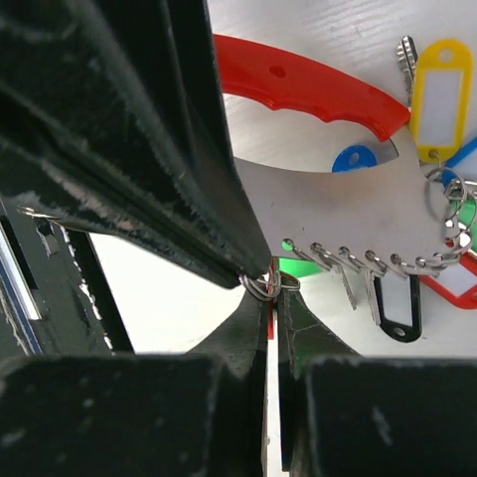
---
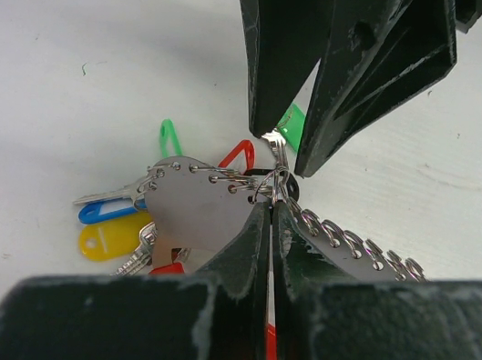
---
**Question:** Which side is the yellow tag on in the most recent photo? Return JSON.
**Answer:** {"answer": "left"}

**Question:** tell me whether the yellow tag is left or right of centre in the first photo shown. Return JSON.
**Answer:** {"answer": "right"}

